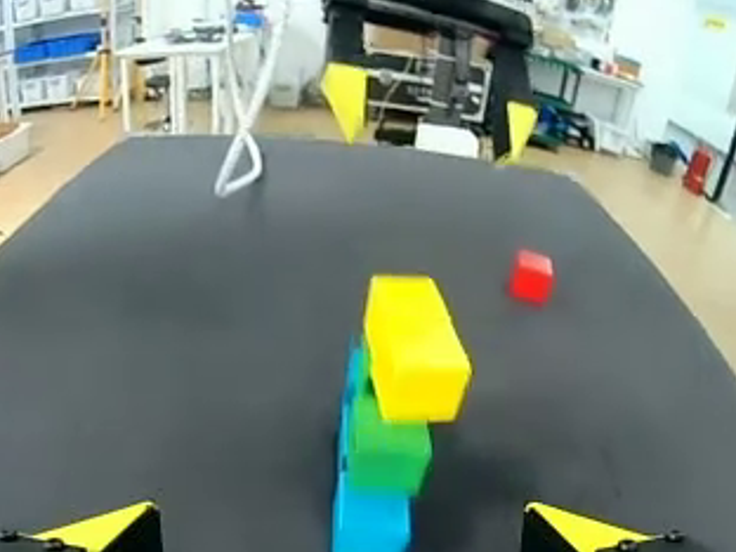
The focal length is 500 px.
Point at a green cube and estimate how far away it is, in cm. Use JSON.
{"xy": [388, 454], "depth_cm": 18.8}
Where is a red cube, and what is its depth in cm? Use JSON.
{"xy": [529, 284], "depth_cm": 38.5}
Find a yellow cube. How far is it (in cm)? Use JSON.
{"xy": [421, 364], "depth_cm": 18.3}
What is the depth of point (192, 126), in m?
2.966
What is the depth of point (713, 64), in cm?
316.7
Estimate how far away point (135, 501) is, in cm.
21.4
